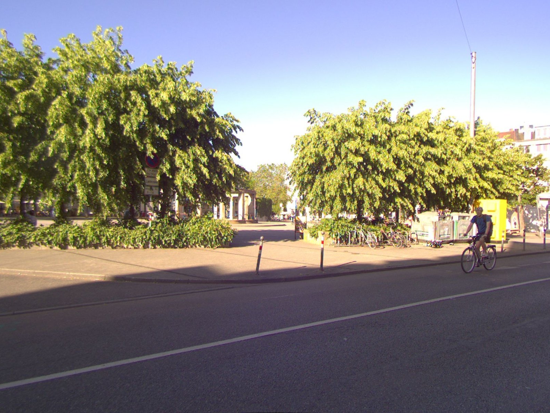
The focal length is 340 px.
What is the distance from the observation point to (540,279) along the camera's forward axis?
7.93m

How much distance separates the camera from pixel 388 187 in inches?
655

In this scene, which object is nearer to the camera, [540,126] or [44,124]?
[44,124]

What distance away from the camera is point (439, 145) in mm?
17918

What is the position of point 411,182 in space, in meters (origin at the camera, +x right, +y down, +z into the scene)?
(7.23, -1.20, 17.90)

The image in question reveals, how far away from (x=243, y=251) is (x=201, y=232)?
2.33 metres

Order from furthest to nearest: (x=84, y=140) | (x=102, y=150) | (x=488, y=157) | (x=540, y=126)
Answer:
(x=540, y=126) → (x=488, y=157) → (x=102, y=150) → (x=84, y=140)

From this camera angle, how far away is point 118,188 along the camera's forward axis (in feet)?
43.5

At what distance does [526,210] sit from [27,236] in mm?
44077

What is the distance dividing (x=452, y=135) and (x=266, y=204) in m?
57.1

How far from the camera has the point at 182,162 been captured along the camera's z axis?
1346cm

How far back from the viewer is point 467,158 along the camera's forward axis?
18.1 m

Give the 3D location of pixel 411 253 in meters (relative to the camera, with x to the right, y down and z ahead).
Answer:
(5.33, 1.75, 13.15)

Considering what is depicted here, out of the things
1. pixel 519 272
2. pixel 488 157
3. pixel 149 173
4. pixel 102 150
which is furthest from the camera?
pixel 488 157

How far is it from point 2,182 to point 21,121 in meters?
2.38

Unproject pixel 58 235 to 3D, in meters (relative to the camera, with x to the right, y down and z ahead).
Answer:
(-7.92, 1.04, 12.44)

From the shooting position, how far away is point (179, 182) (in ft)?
42.3

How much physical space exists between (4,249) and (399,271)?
12.9 meters

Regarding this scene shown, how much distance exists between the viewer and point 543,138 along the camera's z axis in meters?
66.8

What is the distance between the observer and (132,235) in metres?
13.2

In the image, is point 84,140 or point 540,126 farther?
point 540,126

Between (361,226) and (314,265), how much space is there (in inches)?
282

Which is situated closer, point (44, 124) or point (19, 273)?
point (19, 273)
